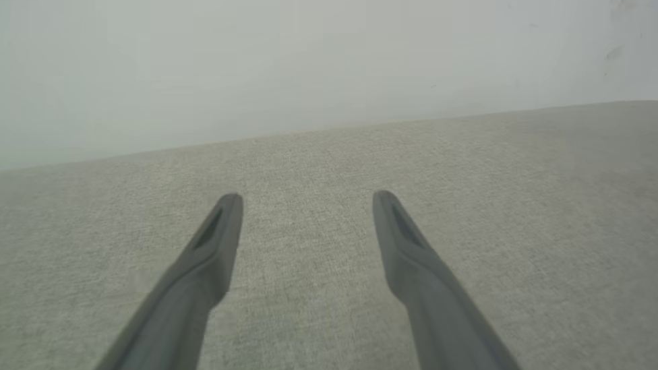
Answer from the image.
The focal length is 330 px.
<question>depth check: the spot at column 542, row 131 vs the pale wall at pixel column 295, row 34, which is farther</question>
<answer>Looks like the pale wall at pixel column 295, row 34.</answer>
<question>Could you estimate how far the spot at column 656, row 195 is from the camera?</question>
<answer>Depth: 23.2 centimetres.</answer>
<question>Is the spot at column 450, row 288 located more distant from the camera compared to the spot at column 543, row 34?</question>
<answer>no</answer>
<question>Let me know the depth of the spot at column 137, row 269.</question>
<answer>17.1 centimetres.</answer>
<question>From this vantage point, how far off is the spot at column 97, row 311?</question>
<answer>Looks like 14.9 centimetres.</answer>
